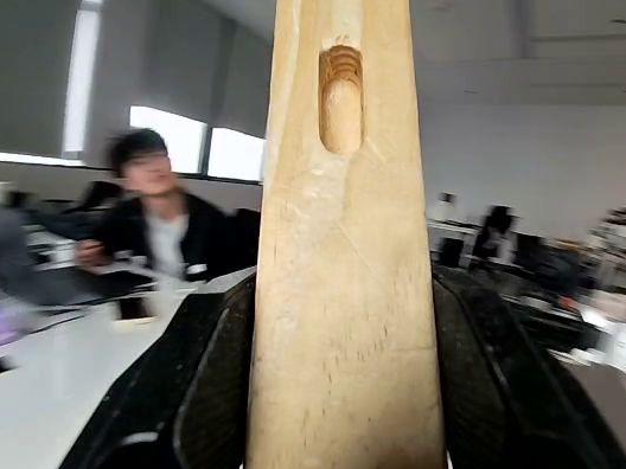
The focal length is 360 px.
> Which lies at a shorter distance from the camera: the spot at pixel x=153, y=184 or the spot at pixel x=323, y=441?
The spot at pixel x=323, y=441.
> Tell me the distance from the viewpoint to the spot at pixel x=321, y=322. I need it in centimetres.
Roughly 7.2 cm.
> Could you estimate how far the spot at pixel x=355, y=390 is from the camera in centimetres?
Roughly 6.8 cm.
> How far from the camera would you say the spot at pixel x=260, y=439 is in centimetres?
Roughly 6.6 cm.
